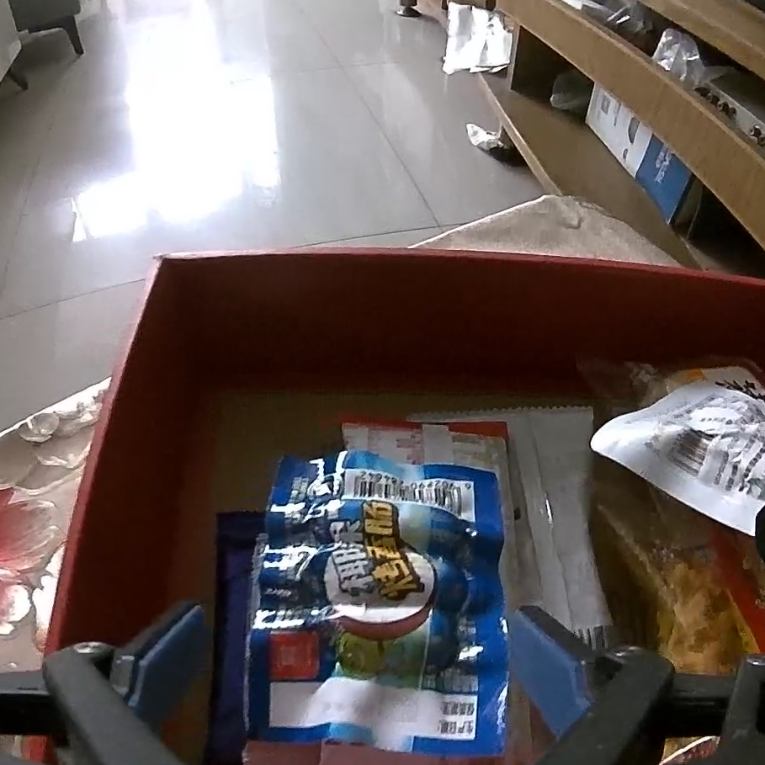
Which is nearer to us in this shot, the red box at (247, 354) or the blue snack packet at (377, 628)?
The blue snack packet
Planning a pinch grasp on the blue snack packet at (377, 628): how wide is it? [centimeters] Round it.
Around 7 centimeters
